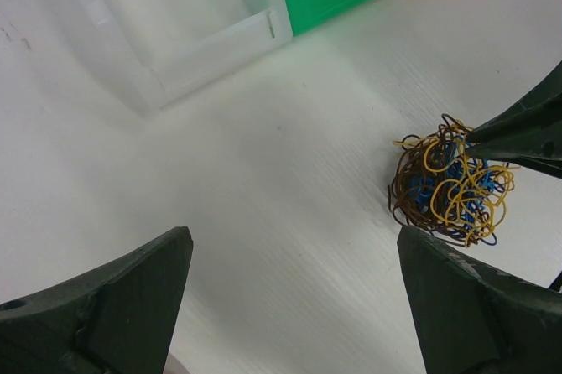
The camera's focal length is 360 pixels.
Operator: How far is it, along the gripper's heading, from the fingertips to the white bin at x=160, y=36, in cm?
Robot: approximately 19.7 cm
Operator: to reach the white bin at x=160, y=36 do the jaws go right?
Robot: no
